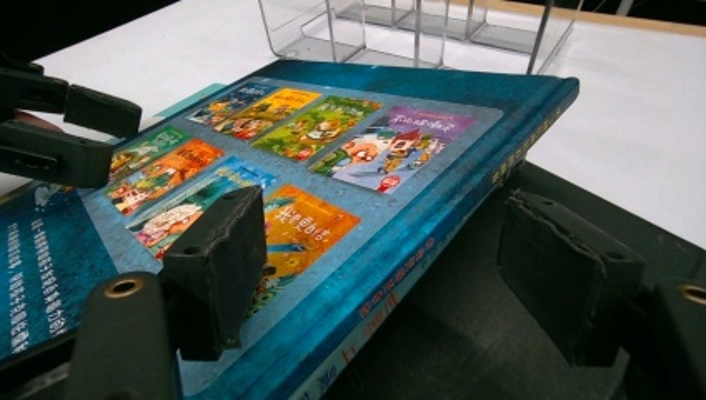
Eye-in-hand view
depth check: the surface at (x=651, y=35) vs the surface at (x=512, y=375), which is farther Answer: The surface at (x=651, y=35)
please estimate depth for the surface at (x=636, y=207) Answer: 195 millimetres
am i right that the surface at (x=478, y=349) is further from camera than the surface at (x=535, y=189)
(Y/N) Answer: N
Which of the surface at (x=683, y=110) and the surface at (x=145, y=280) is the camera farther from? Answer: The surface at (x=683, y=110)
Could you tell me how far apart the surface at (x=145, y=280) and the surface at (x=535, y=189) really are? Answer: 153 millimetres
